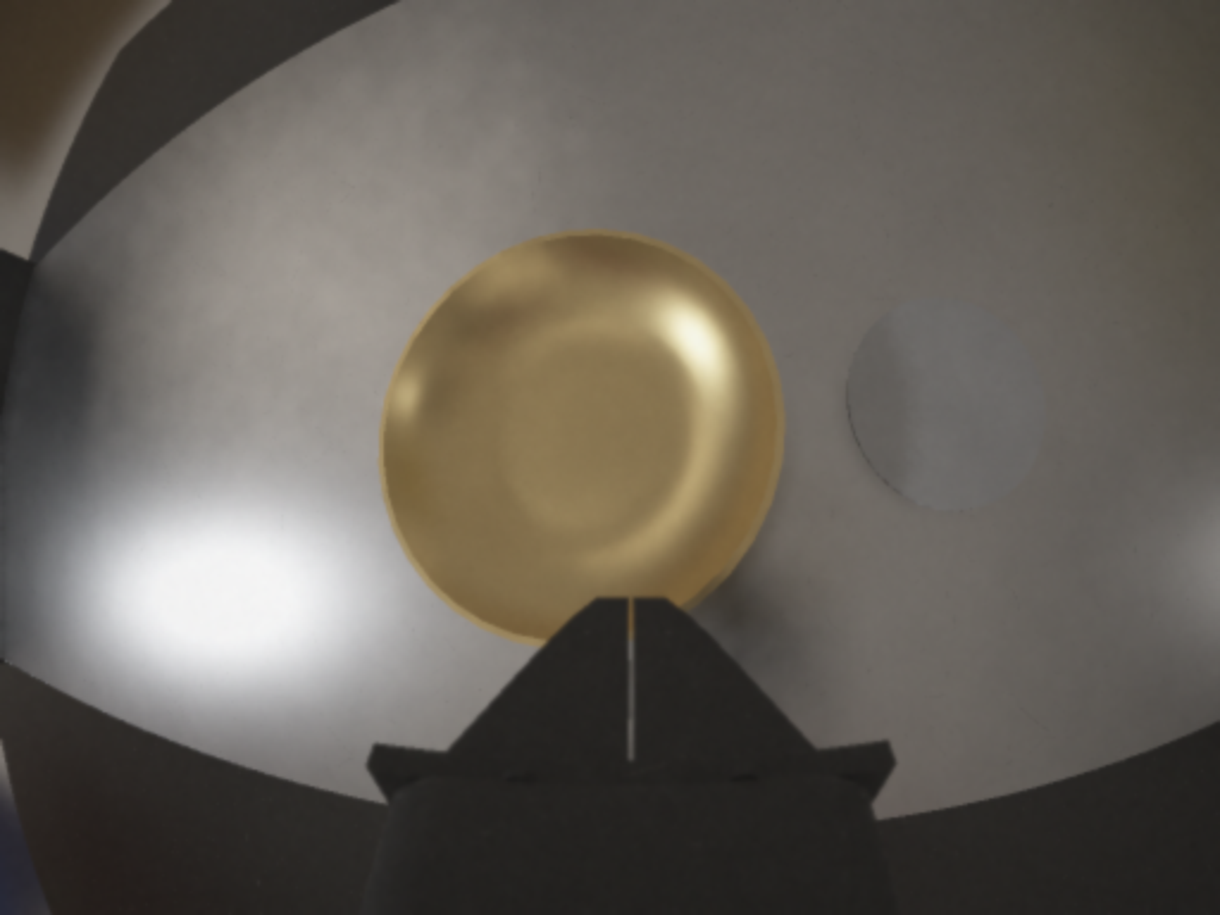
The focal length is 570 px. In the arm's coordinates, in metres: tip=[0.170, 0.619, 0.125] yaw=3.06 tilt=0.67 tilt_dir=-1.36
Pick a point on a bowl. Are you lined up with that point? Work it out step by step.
Bowl: at (580, 432)
Where the gripper would land, going straight down: (675, 586)
Offset right in the image ≈ -0.040 m
Offset up in the image ≈ 0.062 m
Image right, in the arm's axes = (cos(yaw), sin(yaw)) = (cos(3.06), sin(3.06)) = (-0.997, 0.082)
Image up, in the arm's axes = (-sin(yaw), cos(yaw)) = (-0.082, -0.997)
Move = offset right * image right + offset up * image up = -0.040 * (-0.997, 0.082) + 0.062 * (-0.082, -0.997) = (0.035, -0.065) m
Goal = tip + move = (0.170, 0.619) + (0.035, -0.065) = (0.205, 0.554) m
Distance to move = sqrt(0.035^2 + (-0.065)^2) = 0.074 m
Lined up (within 0.02 m)? 0.074 >= 0.02, so no
